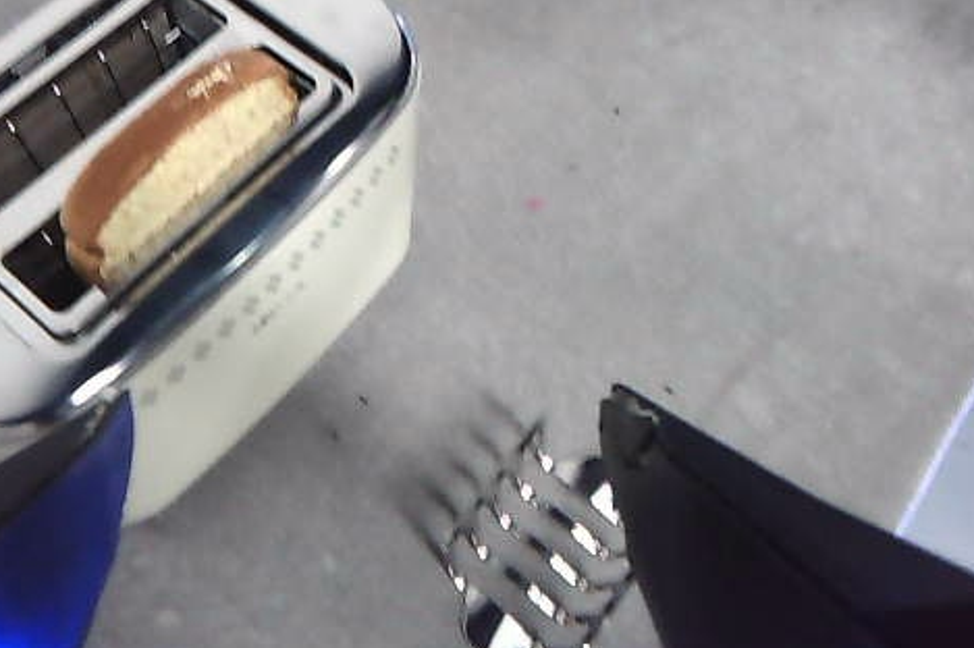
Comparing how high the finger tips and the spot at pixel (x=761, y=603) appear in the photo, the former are higher.
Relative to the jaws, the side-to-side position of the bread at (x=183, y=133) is 66 millimetres to the left.
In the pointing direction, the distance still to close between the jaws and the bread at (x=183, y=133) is 211 millimetres.
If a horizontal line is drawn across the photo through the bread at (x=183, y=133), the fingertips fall below it.
